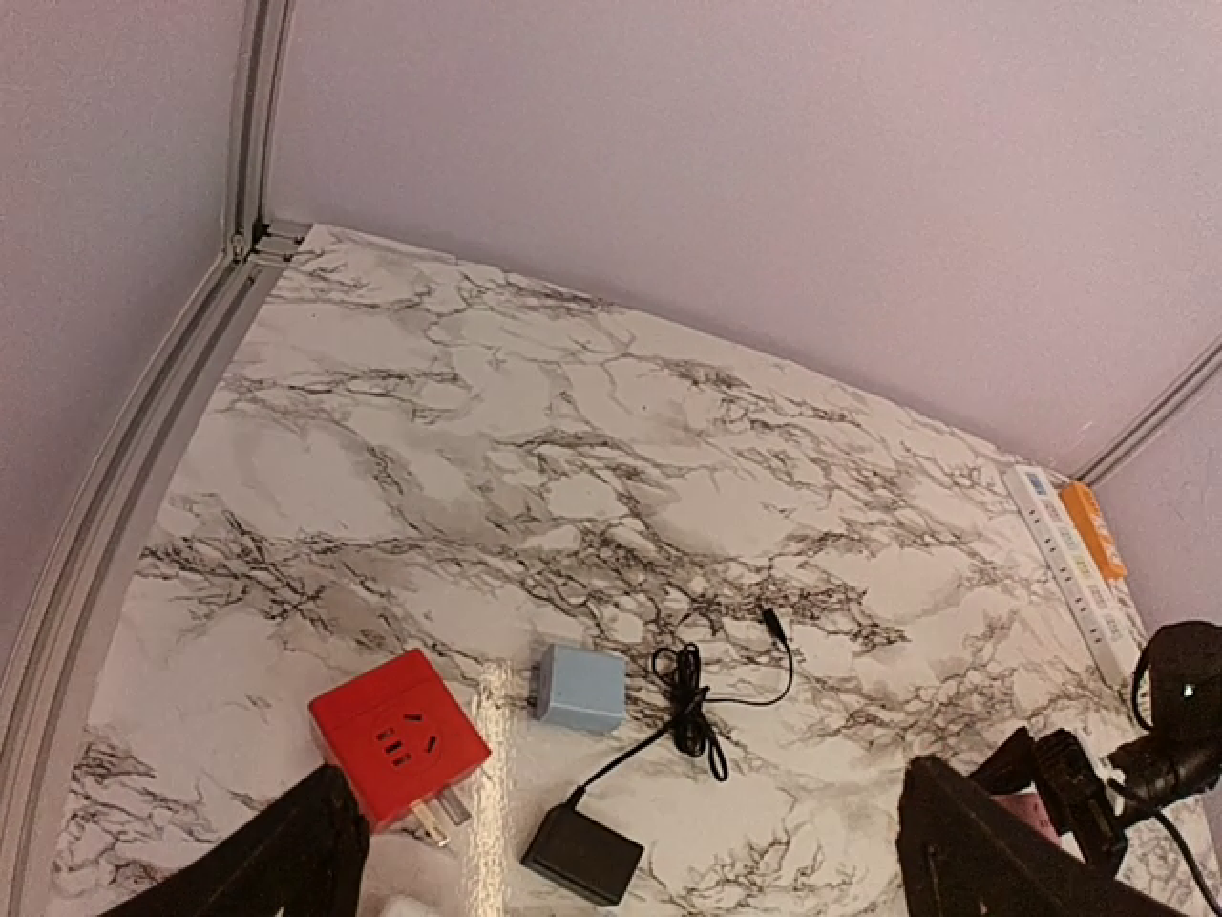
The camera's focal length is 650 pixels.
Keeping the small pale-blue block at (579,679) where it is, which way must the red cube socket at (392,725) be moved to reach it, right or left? right
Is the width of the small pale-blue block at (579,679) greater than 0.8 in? yes
